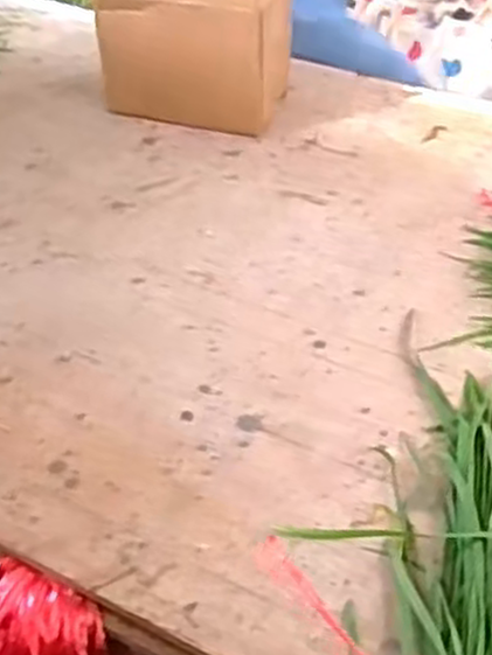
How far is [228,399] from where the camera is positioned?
761 mm

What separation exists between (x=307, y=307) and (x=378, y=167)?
283 millimetres

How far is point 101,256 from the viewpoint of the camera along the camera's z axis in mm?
959

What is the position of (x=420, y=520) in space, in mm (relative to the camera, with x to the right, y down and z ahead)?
(134, 148, 647)

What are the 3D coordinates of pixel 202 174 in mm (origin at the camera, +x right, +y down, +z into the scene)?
(-53, -187, 1086)

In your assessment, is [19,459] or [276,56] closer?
[19,459]

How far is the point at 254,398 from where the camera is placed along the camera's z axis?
0.76m

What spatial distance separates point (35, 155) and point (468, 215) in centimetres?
53.3

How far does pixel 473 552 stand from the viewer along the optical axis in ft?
1.95

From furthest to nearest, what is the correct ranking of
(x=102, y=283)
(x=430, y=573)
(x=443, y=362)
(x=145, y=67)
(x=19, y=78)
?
1. (x=19, y=78)
2. (x=145, y=67)
3. (x=102, y=283)
4. (x=443, y=362)
5. (x=430, y=573)

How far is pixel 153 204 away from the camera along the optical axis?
104.1 cm

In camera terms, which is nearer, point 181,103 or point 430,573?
point 430,573

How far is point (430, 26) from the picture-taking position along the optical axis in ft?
5.50

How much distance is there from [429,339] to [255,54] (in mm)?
444

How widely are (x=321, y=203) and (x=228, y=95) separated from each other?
204 mm

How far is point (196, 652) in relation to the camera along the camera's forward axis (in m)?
0.58

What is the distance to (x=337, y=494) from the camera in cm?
67.3

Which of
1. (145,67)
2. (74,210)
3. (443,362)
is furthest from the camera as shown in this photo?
(145,67)

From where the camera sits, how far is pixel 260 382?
2.551 feet

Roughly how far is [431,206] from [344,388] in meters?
0.32

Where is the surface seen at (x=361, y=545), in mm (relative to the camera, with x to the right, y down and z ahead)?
(87, 165, 633)

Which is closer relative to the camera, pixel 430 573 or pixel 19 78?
pixel 430 573

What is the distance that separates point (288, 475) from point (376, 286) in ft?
0.89
